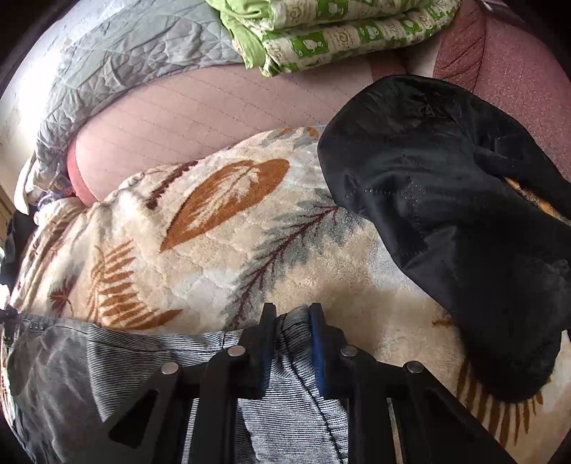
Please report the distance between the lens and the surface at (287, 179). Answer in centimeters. 23.0 cm.
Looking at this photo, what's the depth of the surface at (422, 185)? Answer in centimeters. 12.3 cm.
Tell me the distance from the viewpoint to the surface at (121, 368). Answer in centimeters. 10.2 cm.
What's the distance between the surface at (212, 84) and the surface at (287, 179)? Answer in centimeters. 22.2 cm.
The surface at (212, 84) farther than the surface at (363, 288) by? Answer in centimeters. 11.2 cm.
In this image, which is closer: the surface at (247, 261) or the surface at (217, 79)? The surface at (247, 261).
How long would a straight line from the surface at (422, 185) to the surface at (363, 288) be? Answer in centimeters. 8.2 cm.
